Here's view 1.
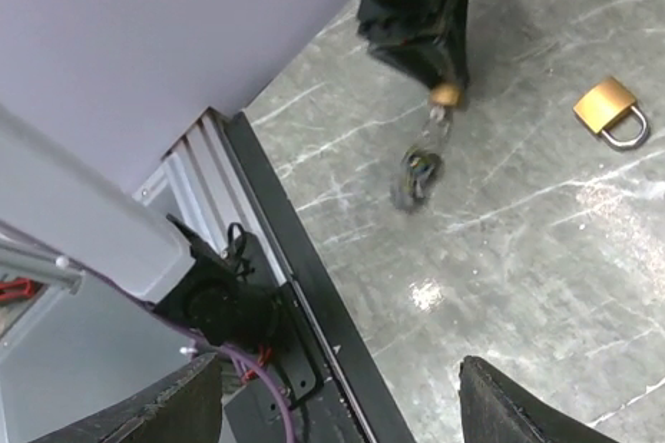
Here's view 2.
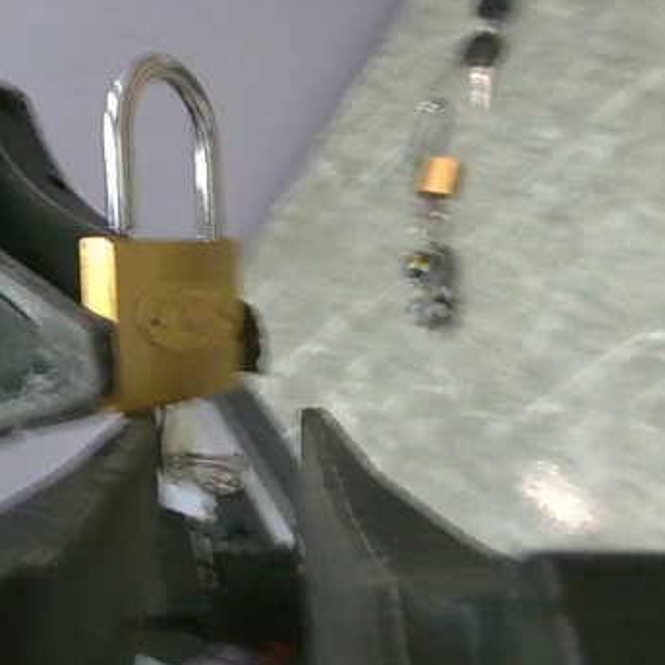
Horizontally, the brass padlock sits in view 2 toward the left.
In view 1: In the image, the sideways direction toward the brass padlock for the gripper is right.
